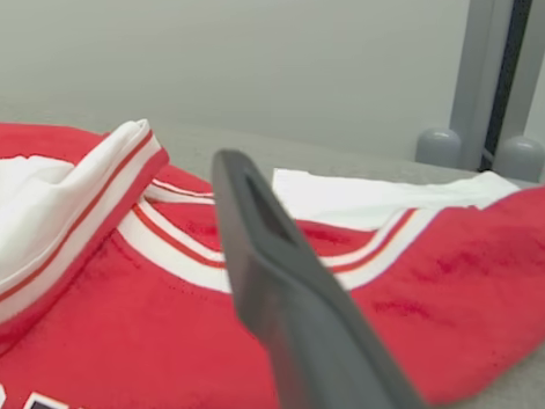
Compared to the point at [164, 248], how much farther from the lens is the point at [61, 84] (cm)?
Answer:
53.8 cm behind.
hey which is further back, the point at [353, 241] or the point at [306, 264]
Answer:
My answer is the point at [353, 241].
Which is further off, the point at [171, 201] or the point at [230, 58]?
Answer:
The point at [230, 58] is the farther one.
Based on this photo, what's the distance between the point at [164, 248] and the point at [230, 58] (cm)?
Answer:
46.9 cm or so.
